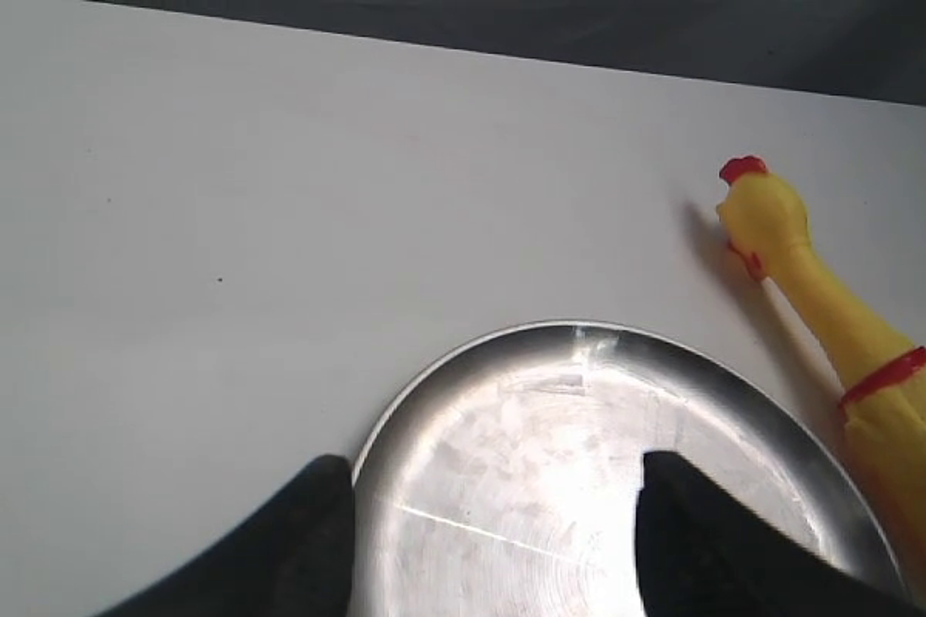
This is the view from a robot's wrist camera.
Q1. To grab the chicken located at (834,318), should the gripper head left or right in the camera's view?
A1. right

Q2. Sideways bump of the chicken located at (834,318) with the gripper: leading edge is left or right, camera view?
A2. right

